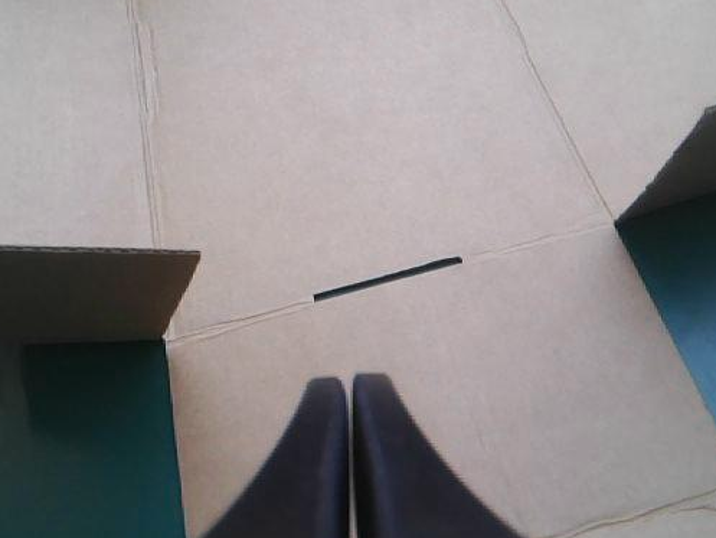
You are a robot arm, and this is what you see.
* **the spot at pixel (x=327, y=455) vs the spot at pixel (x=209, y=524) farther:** The spot at pixel (x=209, y=524).
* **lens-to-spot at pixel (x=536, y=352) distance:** 25.7 centimeters.
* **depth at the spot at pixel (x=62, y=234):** 28.7 centimeters.
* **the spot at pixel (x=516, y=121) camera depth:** 30.3 centimeters.
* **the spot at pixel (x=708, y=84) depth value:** 30.8 centimeters.
